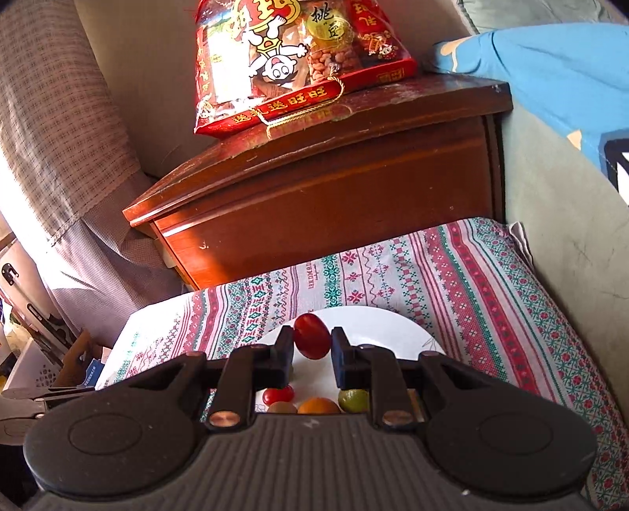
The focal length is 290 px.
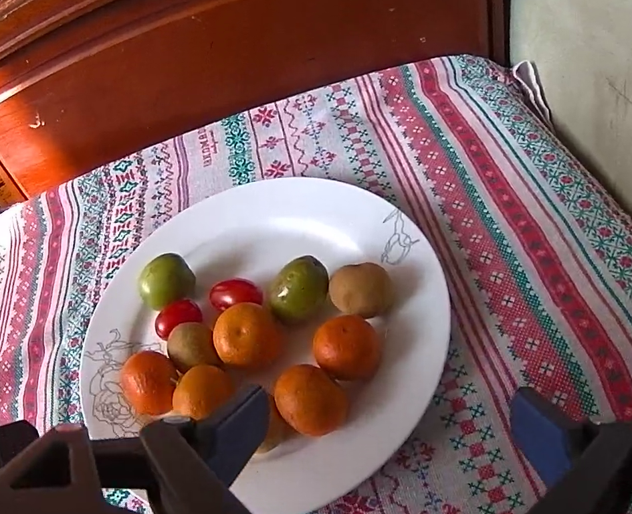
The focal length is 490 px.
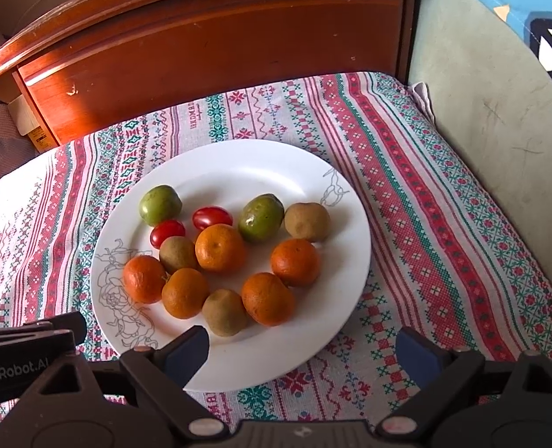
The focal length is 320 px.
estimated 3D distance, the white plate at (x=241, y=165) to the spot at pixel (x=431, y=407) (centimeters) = 24.3
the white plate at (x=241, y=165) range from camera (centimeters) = 27.3
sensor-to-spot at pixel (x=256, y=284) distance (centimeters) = 18.0
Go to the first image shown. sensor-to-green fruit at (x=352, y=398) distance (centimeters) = 18.9
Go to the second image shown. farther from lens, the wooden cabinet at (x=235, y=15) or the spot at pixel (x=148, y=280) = wooden cabinet at (x=235, y=15)
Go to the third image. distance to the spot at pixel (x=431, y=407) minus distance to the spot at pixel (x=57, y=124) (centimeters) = -27.4
